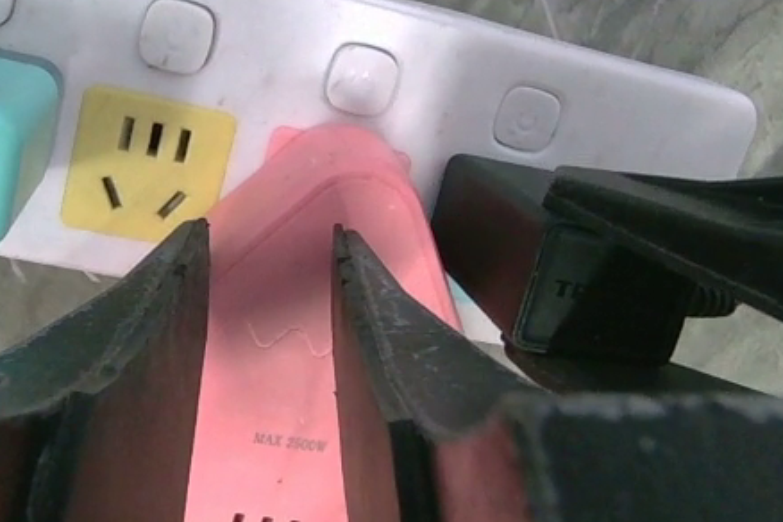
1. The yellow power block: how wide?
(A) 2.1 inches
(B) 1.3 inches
B
